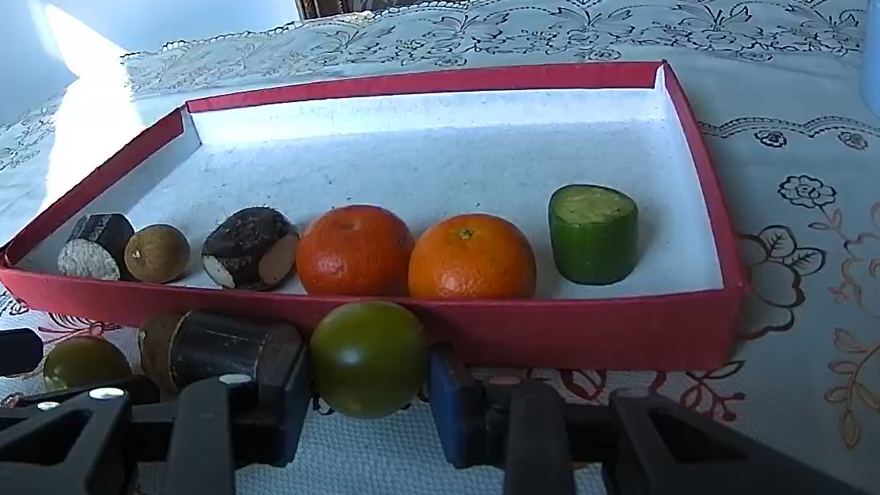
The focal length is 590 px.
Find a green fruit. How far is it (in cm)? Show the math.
Position in the image: (370, 353)
Edge pixels: (369, 301), (369, 417)
Apparent size = 417 − 301 = 116 px
Physical size ≈ 2.8 cm
Distance = focal length × physical size ÷ apparent size = 590 × 2.8 ÷ 116 = 14.2 cm
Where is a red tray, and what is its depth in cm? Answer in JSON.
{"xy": [454, 138], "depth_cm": 32.1}
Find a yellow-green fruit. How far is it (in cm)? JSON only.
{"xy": [155, 253], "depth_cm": 24.7}
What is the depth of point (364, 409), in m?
0.134
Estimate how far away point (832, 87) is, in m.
0.290
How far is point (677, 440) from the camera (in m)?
0.072
